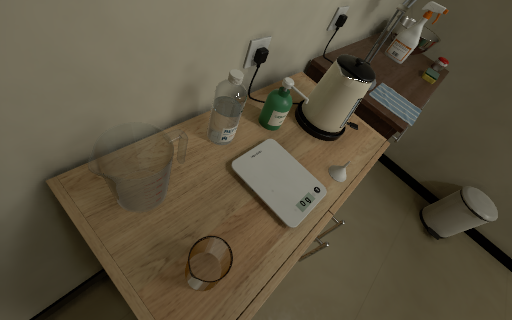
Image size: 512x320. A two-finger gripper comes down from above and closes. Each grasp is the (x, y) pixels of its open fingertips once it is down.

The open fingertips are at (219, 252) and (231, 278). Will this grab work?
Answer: No

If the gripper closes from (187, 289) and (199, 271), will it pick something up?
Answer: Yes

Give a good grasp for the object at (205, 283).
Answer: [[192, 291], [202, 273]]

